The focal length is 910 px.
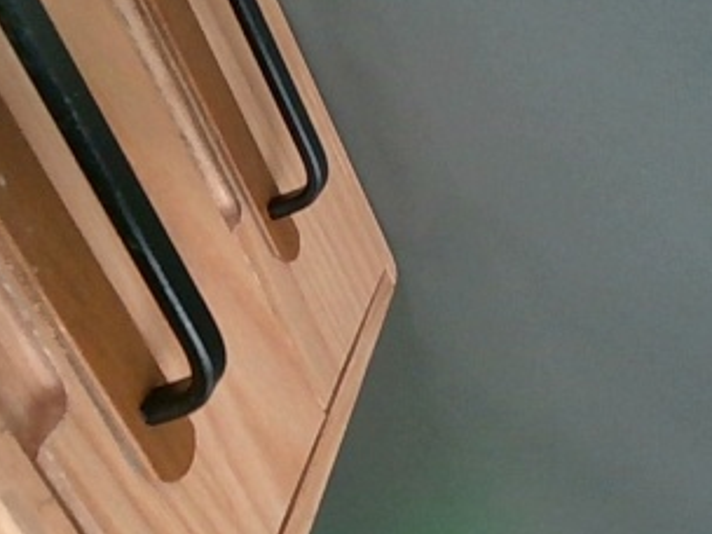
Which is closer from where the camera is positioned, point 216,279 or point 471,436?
point 216,279

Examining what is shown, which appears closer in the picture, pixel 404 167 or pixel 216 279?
pixel 216 279

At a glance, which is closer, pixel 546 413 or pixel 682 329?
pixel 682 329

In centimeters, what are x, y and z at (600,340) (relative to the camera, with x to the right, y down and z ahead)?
(14.7, 4.5, 54.5)

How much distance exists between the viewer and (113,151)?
0.773 feet

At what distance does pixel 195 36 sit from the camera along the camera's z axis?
37.7 cm

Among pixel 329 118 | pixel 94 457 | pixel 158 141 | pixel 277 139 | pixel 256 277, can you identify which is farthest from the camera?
pixel 329 118

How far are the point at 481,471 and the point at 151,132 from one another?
37.5 centimetres

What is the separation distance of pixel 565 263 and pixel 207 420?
284 mm

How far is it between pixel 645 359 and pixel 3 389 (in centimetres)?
41.6

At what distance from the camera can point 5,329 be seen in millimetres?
230

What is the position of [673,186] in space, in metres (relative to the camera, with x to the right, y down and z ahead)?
(0.172, -0.044, 0.492)

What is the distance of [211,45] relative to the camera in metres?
0.393

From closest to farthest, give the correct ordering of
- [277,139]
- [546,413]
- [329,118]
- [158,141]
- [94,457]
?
1. [94,457]
2. [158,141]
3. [277,139]
4. [329,118]
5. [546,413]

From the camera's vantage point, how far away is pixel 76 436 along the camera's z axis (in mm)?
242

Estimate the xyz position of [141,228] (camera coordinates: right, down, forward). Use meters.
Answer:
(-0.057, -0.010, 0.238)

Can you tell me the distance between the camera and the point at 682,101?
47.0 cm

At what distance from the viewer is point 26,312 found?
23.7 cm

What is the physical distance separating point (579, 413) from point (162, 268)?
15.46 inches

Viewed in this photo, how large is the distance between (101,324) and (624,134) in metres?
0.325

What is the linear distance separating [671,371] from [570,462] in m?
0.094

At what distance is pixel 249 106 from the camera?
40.9cm

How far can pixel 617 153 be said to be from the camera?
1.607 feet
